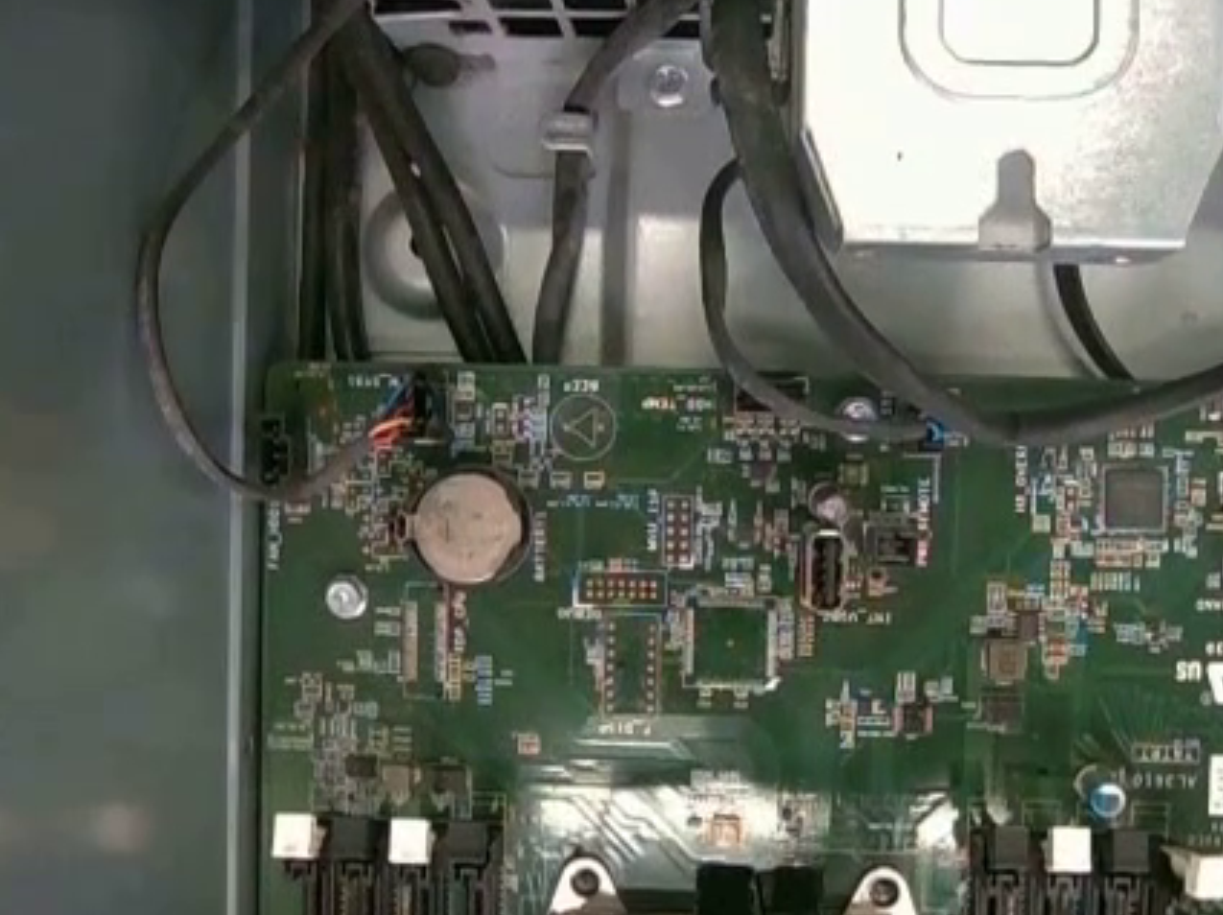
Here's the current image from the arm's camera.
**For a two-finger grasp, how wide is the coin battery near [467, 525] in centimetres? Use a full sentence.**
The real-world width of the coin battery near [467, 525] is close to 2.2 cm.

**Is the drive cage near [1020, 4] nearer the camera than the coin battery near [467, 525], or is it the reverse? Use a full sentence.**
In the comparison between the drive cage near [1020, 4] and the coin battery near [467, 525], the closer to the camera is the drive cage.

